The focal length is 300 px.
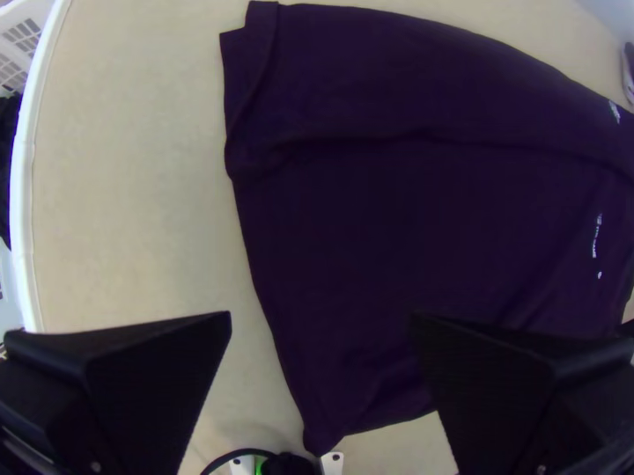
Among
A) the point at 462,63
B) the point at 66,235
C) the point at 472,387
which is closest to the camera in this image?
the point at 472,387

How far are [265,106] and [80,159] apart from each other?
6.51 inches

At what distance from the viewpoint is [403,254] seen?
0.234m

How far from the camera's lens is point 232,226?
0.720 feet

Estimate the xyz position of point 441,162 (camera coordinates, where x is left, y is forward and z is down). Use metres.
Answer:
(-0.104, 0.234, -0.063)

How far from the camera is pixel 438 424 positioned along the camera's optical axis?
26.7 cm

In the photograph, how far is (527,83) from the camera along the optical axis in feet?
0.781

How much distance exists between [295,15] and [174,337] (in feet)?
0.818

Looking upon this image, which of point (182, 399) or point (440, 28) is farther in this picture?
point (440, 28)

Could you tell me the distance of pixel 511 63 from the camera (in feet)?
0.759

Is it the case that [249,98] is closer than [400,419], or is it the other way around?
[249,98]

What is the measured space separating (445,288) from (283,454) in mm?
221

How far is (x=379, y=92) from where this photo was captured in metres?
0.220

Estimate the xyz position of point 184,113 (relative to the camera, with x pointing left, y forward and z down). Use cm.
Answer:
(10.2, 20.5, -9.7)

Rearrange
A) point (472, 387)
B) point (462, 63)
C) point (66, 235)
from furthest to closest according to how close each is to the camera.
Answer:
point (462, 63) → point (66, 235) → point (472, 387)

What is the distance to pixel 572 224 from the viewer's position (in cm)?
26.6

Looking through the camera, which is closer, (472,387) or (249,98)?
(472,387)

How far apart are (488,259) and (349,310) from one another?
0.138 metres

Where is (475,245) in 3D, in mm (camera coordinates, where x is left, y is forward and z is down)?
(-141, 244, 7)

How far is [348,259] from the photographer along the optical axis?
0.755 ft

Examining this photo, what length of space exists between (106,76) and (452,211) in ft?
1.061

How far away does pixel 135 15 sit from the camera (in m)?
0.186

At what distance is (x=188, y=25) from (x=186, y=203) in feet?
0.521
